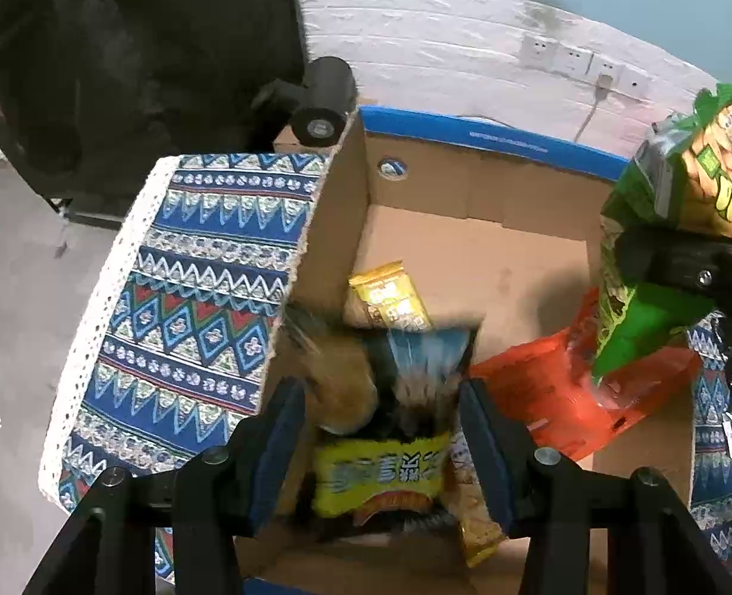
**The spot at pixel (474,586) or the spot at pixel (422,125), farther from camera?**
The spot at pixel (422,125).

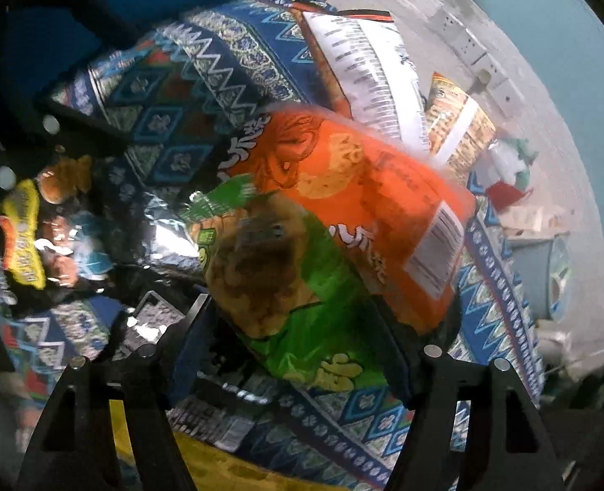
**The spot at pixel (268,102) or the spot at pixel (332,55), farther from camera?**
The spot at pixel (268,102).

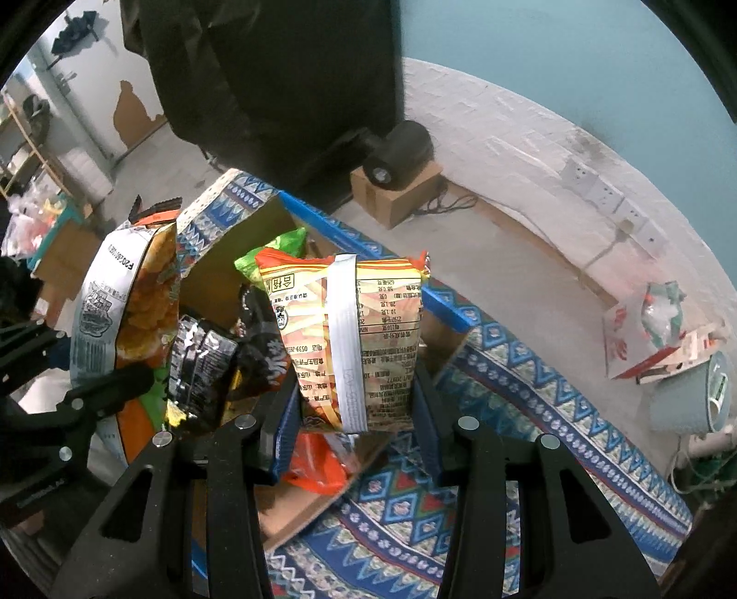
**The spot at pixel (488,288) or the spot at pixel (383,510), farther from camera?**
The spot at pixel (488,288).

